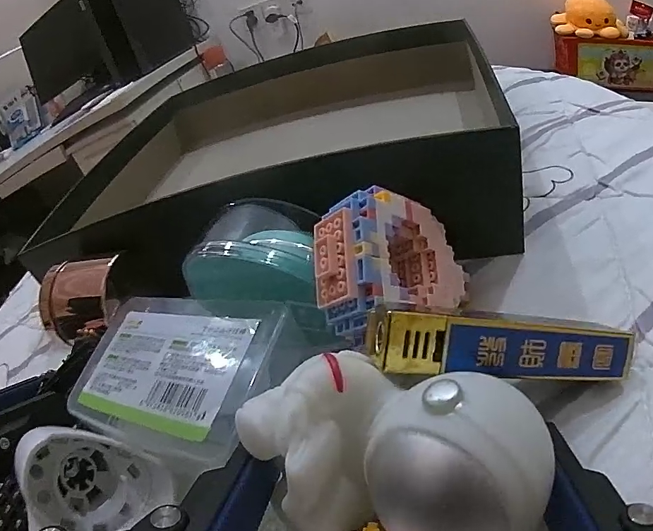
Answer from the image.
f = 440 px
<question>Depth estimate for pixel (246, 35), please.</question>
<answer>135.5cm, roughly.</answer>
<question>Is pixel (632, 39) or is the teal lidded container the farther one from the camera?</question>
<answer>The more distant is pixel (632, 39).</answer>
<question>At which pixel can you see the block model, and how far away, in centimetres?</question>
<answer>(379, 267), 12.4cm</answer>
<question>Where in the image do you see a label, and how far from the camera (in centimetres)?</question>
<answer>(176, 373), 13.6cm</answer>
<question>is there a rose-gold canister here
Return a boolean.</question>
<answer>True</answer>
